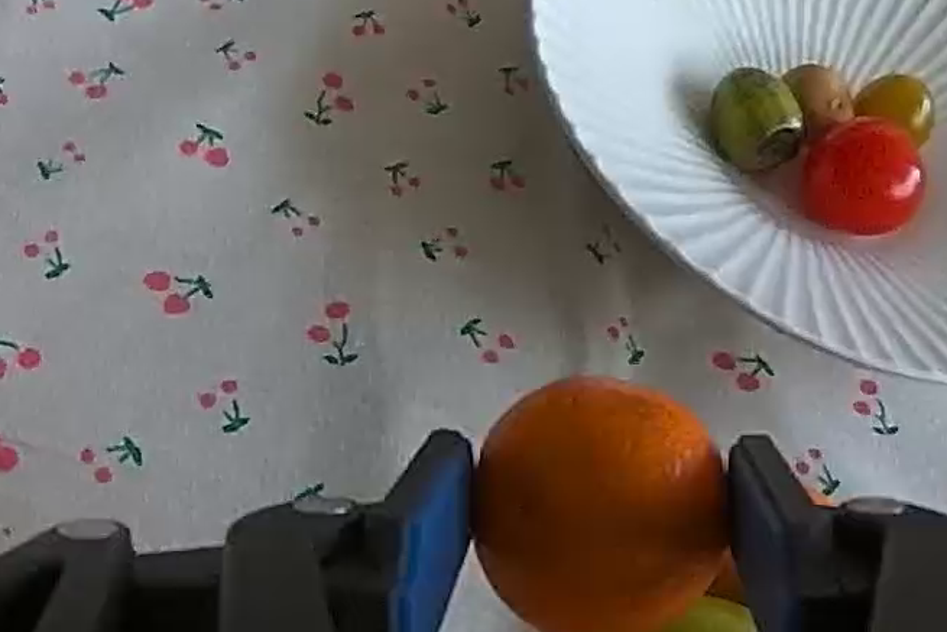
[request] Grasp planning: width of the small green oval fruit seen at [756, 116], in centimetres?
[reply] about 2.7 cm
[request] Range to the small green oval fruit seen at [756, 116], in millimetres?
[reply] about 329 mm
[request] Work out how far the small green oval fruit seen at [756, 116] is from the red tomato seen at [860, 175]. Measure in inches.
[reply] about 1.5 in
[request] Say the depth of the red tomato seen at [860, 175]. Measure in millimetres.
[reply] about 322 mm
